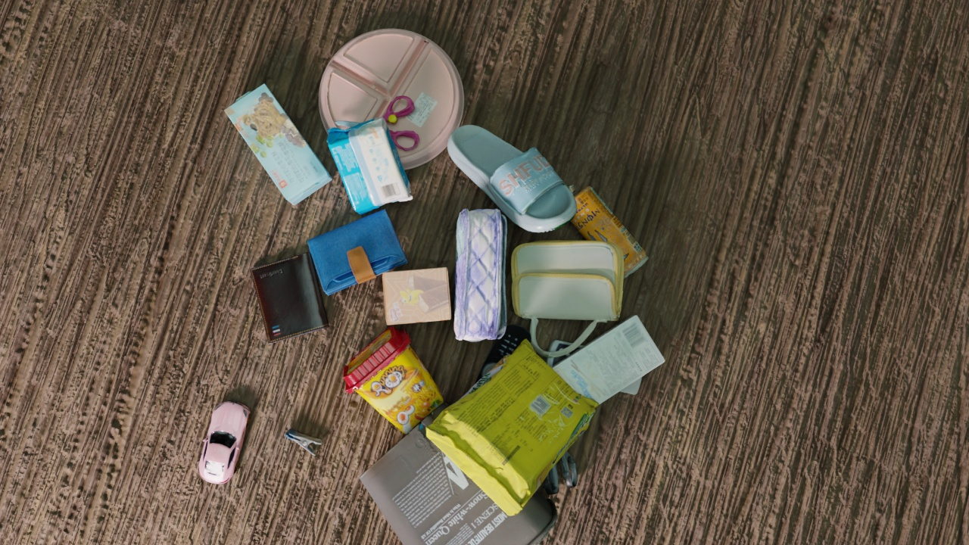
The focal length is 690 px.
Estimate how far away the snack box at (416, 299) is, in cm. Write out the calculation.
Edges: (383, 299), (449, 293)
Physical size ≈ 9.9 cm
Size in pixels = √((449 − 383)² + (299 − 293)²) = 66 px
Distance from the camera = focal length × physical size ÷ size in pixels = 690 × 9.9 ÷ 66 = 103.5 cm
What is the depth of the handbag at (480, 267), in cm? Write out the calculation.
Edges: (479, 208), (479, 342)
Physical size ≈ 19.6 cm
Size in pixels = 342 − 208 = 134 px
Distance from the camera = focal length × physical size ÷ size in pixels = 690 × 19.6 ÷ 134 = 100.9 cm
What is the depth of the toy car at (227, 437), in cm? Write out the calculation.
Edges: (234, 402), (211, 483)
Physical size ≈ 12.6 cm
Size in pixels = √((234 − 211)² + (483 − 402)²) = 84 px
Distance from the camera = focal length × physical size ÷ size in pixels = 690 × 12.6 ÷ 84 = 103.5 cm
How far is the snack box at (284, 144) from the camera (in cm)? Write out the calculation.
Edges: (243, 95), (312, 194)
Physical size ≈ 18.5 cm
Size in pixels = √((312 − 243)² + (194 − 95)²) = 121 px
Distance from the camera = focal length × physical size ÷ size in pixels = 690 × 18.5 ÷ 121 = 105.5 cm
